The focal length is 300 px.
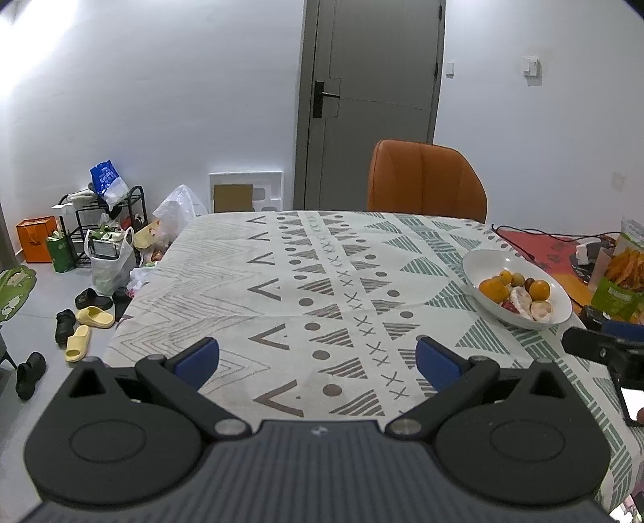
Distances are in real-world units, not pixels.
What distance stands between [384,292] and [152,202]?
5.571 feet

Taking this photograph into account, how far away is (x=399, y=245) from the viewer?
19.95 inches

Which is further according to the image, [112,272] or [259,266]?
[112,272]

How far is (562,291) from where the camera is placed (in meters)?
0.361

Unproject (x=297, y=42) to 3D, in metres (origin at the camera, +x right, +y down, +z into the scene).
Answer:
(-0.118, -1.246, 1.297)

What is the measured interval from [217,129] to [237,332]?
5.041 feet

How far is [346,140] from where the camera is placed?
162.5cm

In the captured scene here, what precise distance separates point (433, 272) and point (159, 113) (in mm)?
1681

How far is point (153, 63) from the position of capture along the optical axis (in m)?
1.205

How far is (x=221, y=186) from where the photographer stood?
161.7 centimetres

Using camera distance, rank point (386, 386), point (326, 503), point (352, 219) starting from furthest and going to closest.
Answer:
1. point (352, 219)
2. point (386, 386)
3. point (326, 503)

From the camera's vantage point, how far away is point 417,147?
877 mm

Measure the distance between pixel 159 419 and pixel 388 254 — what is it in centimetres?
44.9

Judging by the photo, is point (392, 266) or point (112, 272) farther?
point (112, 272)

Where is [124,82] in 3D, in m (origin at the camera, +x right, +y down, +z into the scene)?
(-1.117, -1.087, 1.212)

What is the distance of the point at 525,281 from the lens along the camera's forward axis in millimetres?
408

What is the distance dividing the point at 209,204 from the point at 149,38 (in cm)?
112.1

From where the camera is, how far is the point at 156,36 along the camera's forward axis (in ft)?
3.660

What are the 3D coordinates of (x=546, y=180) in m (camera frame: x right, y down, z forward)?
(0.834, -0.332, 0.839)

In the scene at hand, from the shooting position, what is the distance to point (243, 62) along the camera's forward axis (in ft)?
4.330

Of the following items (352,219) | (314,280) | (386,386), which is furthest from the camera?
(352,219)

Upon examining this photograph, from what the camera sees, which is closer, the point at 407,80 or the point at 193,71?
the point at 193,71

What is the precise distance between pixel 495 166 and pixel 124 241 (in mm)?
1842
